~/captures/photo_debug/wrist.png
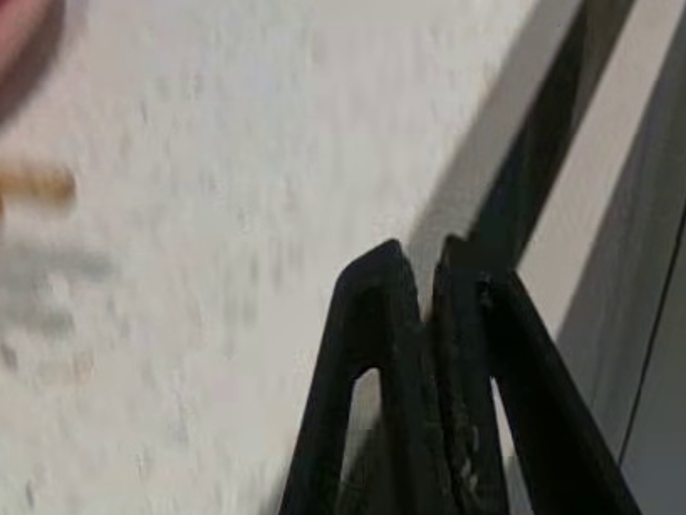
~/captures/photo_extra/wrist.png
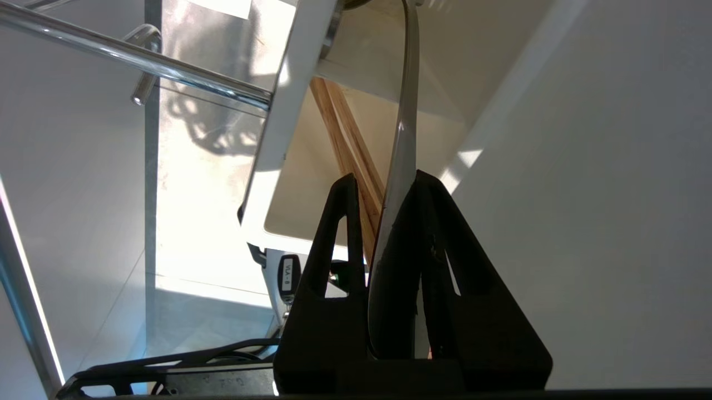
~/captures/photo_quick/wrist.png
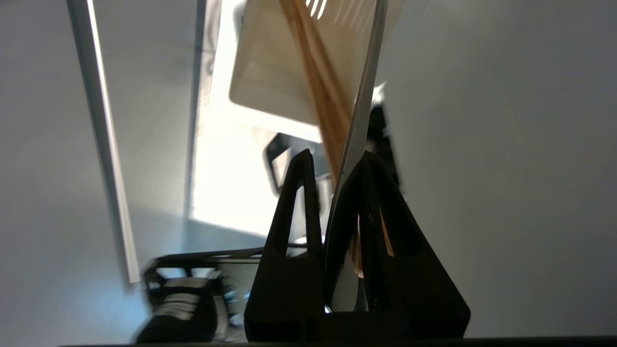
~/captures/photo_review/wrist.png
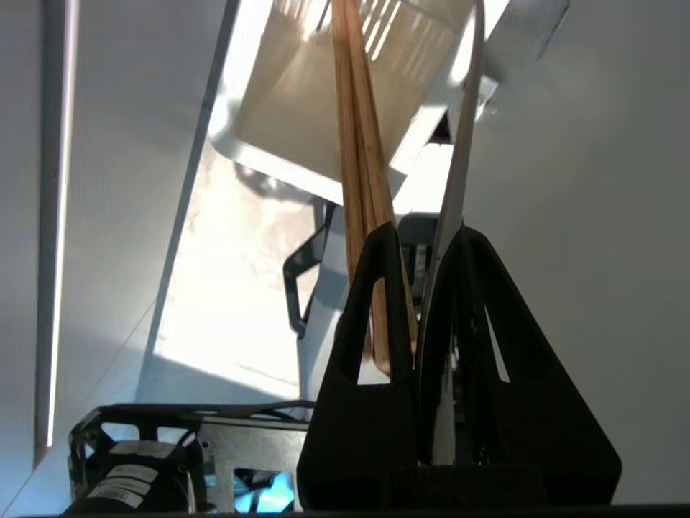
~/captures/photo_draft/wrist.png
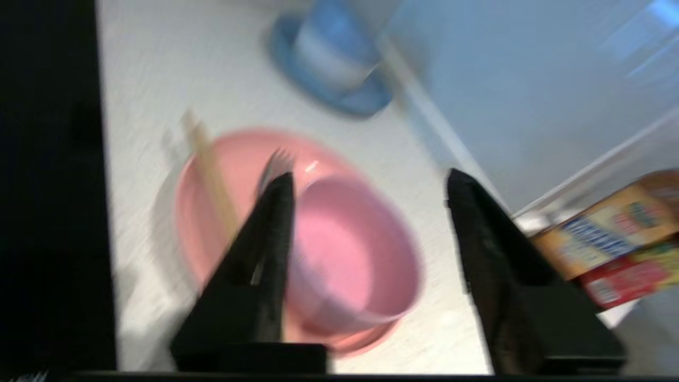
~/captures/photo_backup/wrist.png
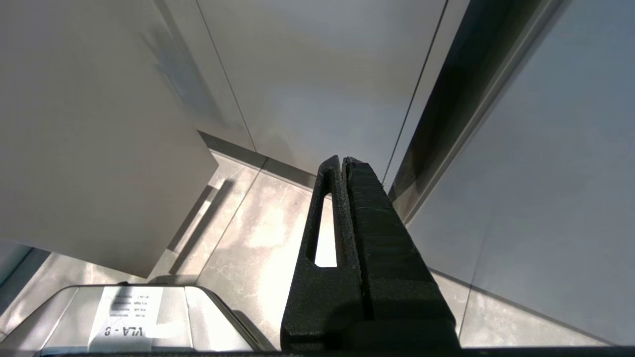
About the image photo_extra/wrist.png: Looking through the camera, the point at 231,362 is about 14.9 in away.
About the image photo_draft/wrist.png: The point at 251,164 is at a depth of 10.4 in.
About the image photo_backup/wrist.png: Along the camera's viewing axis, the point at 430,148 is 19.5 in out.
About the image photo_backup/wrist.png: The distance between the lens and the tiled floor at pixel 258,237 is 33.8 in.
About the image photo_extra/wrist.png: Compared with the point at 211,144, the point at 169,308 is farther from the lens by 15.5 in.
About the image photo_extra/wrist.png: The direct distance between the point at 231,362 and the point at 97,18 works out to 17.5 in.
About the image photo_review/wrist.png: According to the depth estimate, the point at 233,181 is 36.2 in from the camera.
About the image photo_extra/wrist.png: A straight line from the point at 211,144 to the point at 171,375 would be 22.7 in long.
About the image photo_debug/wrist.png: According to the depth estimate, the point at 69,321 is 7.9 in from the camera.
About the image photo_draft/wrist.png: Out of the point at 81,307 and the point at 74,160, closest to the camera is the point at 81,307.
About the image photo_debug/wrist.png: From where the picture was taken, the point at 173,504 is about 6.8 in away.
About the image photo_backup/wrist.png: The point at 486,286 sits 29.8 in from the camera.
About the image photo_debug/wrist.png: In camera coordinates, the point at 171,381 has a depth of 7.5 in.
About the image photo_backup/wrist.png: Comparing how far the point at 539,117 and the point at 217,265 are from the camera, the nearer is the point at 539,117.
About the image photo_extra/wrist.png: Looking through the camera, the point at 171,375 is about 14.6 in away.
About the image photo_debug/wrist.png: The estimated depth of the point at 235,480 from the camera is 6.9 in.
